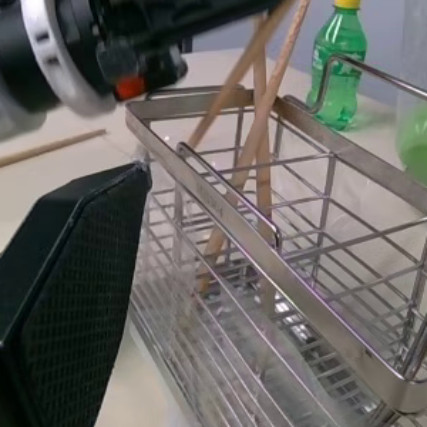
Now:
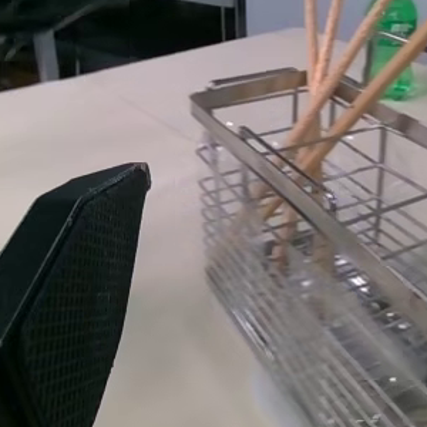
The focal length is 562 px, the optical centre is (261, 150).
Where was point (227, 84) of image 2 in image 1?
[167, 95]
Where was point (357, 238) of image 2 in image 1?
[298, 275]
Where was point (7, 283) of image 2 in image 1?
on the gripper
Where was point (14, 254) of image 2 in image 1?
on the gripper
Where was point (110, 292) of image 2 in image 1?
on the gripper
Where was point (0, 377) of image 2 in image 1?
on the gripper
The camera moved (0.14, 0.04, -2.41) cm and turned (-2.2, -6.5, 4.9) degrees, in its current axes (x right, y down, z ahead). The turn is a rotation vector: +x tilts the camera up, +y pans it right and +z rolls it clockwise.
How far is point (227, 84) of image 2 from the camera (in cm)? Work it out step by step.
Match in image 1: (167, 95)
Lens distortion: small
Corrected for the turn = (167, 95) rotated by (2.2, 6.5, -4.9) degrees = (226, 79)
Shift in y = 79 - 84 = -5 px, too small to triangulate
Depth by eye ≈ 30.4 cm
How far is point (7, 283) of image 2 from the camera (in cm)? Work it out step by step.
Match in image 1: it moves with the camera, so can't triangulate
Depth by eye ≈ 6.2 cm
